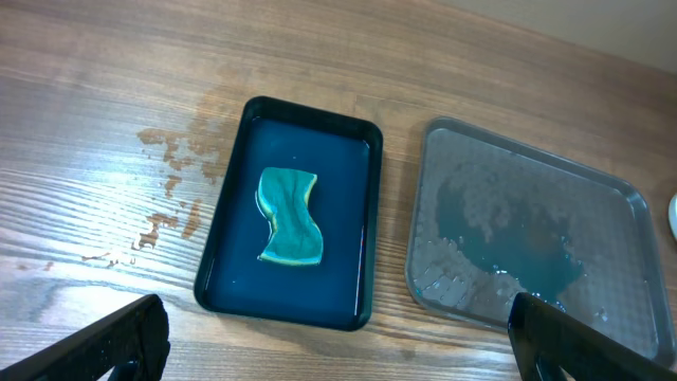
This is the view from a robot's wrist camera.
Relative to the end effector, the green sponge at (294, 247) falls on the left.
To be level with the green sponge, the gripper must still advance 24 centimetres.
